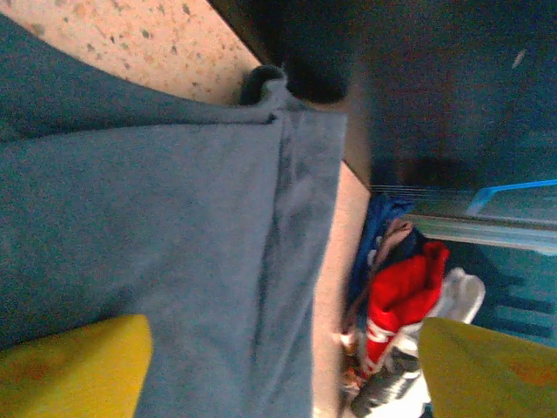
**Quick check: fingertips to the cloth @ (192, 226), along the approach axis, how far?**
approx. 4.1 centimetres

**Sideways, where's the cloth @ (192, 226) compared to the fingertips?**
left by 3.4 centimetres

